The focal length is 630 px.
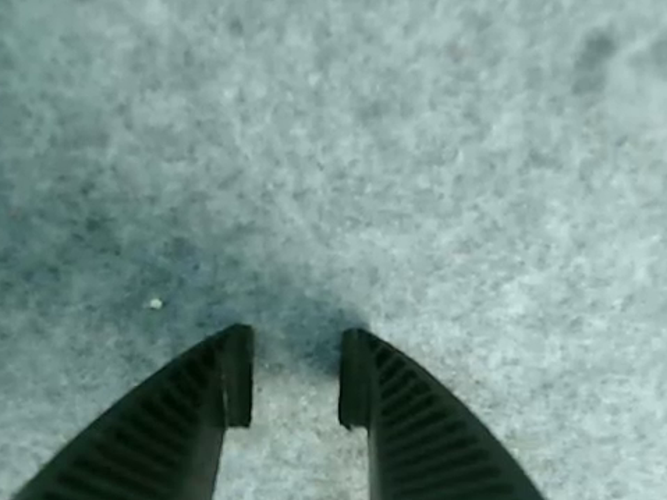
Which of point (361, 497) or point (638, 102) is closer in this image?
point (638, 102)

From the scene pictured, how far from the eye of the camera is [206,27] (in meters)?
0.094

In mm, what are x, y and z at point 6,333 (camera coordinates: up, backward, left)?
(-16, -115, 61)

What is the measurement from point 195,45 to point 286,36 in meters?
0.014

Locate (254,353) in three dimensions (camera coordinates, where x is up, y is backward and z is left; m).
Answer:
(-0.019, -0.118, 0.015)

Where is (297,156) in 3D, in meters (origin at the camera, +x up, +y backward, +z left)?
(0.016, -0.104, 0.006)

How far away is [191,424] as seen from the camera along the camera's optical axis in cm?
9.6

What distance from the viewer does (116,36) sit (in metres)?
0.094

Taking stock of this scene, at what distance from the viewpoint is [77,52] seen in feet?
0.310

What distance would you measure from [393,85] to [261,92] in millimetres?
21

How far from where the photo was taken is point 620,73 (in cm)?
10.2

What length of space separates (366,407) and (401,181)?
1.51 inches

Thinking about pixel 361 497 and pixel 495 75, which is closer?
pixel 495 75

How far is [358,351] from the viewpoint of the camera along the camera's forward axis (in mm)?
112

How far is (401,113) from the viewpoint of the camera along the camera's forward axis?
0.336 ft

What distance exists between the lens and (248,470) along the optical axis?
5.18 inches

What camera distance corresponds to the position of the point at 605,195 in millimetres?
111

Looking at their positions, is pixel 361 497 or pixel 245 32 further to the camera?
pixel 361 497

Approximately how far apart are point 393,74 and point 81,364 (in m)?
0.079

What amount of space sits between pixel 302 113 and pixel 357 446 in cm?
6.9
